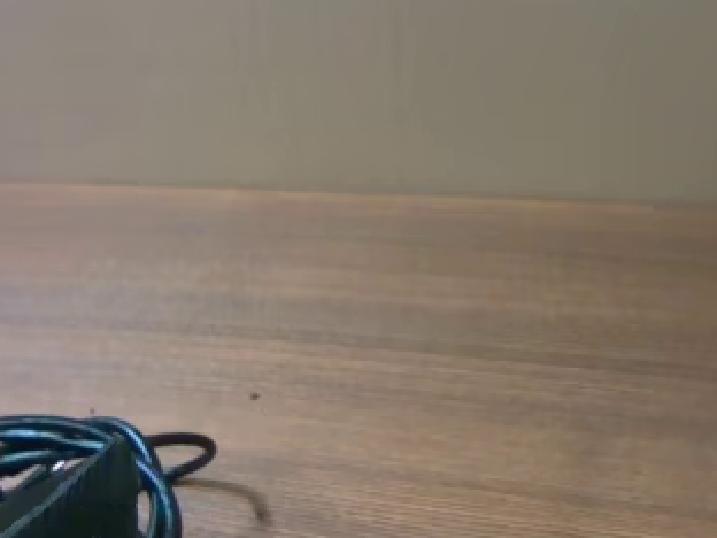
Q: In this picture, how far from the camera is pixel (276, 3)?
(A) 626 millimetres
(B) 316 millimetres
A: A
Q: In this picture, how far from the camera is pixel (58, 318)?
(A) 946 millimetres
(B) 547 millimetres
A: B
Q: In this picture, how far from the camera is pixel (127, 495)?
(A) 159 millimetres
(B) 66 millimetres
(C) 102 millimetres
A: C
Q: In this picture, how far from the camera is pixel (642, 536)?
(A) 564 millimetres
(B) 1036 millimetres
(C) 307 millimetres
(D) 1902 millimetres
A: C
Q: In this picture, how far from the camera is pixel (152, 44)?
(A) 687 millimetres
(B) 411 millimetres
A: A
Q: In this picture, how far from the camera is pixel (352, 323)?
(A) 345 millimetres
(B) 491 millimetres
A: B
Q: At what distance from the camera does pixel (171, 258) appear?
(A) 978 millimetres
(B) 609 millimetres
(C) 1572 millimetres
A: B
